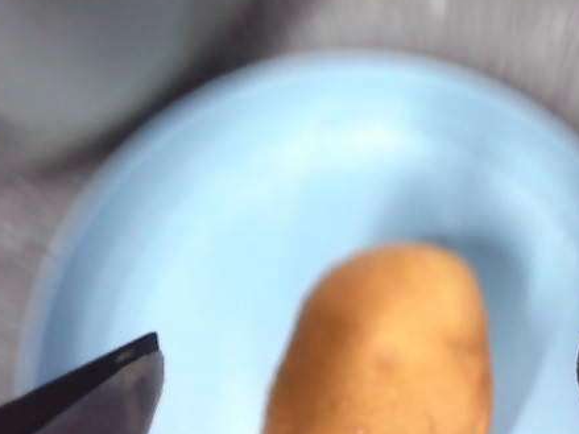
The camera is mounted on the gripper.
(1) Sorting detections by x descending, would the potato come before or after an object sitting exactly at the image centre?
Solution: before
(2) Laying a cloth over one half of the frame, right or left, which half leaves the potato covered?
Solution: right
